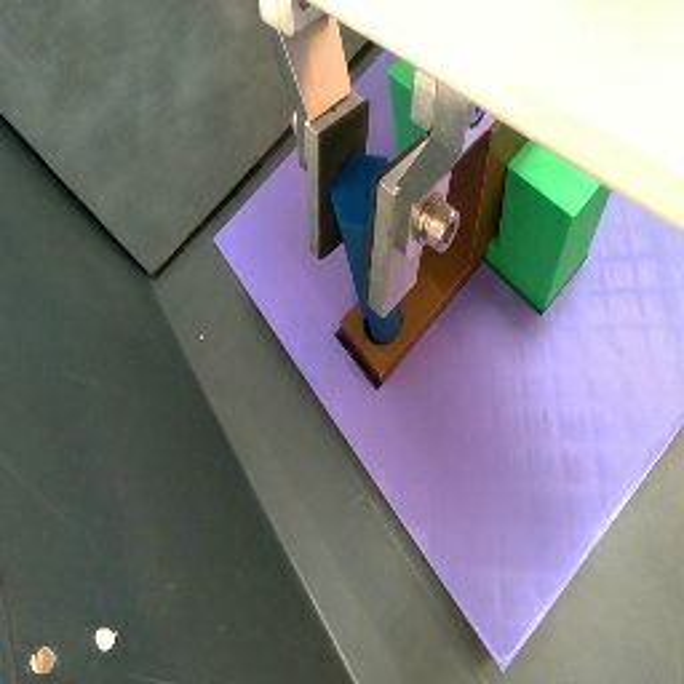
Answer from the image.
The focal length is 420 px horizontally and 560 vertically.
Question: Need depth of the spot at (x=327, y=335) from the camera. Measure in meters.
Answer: 0.223 m.

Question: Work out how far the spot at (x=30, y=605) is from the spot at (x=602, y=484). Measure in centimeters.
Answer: 20.8 cm.

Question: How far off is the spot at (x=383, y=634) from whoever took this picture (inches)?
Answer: 8.6 in.

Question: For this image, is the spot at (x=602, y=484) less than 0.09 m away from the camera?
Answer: No.

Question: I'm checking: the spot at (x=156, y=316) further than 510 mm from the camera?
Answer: No.

